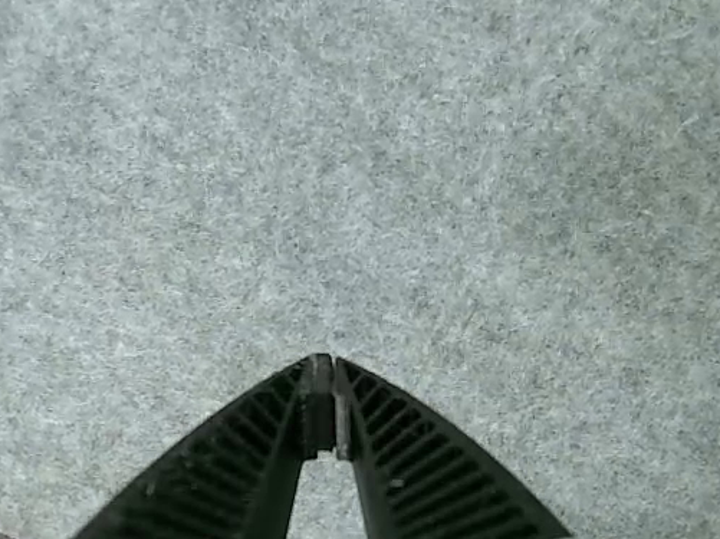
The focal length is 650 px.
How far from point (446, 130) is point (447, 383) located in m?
0.098

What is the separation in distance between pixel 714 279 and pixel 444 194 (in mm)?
105

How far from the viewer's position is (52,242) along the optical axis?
0.253 metres

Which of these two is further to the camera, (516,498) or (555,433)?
(555,433)

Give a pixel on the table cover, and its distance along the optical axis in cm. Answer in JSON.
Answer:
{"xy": [519, 145], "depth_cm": 23.4}

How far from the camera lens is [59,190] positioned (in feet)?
0.814

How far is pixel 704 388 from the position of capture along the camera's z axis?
253mm

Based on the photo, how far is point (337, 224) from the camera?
24.4cm

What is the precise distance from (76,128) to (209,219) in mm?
58

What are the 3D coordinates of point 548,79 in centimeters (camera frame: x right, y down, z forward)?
(6.6, -6.6, 22.8)

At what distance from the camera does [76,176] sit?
24.6 centimetres

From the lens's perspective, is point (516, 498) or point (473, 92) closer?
point (516, 498)

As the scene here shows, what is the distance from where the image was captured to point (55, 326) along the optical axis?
26.2 cm

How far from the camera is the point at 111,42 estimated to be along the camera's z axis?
0.766 feet

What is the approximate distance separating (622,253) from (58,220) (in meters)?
0.213

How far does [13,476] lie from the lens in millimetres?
280

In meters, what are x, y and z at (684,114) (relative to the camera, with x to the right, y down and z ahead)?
(0.113, -0.054, 0.229)

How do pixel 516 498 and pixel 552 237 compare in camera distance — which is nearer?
pixel 516 498
